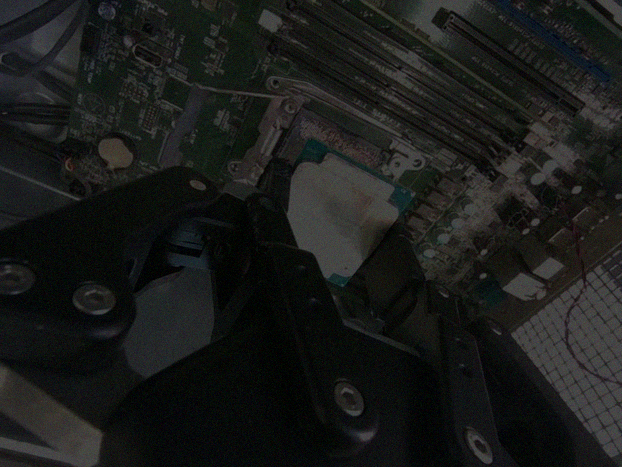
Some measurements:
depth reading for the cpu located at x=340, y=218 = 0.148 meters
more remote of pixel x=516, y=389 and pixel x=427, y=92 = pixel x=427, y=92
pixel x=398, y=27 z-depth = 0.186 meters
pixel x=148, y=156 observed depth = 0.232 meters
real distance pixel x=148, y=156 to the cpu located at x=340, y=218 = 0.143 meters
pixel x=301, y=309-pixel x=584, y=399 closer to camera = pixel x=301, y=309
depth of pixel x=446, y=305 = 0.113 meters
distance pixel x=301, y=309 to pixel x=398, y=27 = 0.166 meters
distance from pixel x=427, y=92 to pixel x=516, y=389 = 0.157 meters
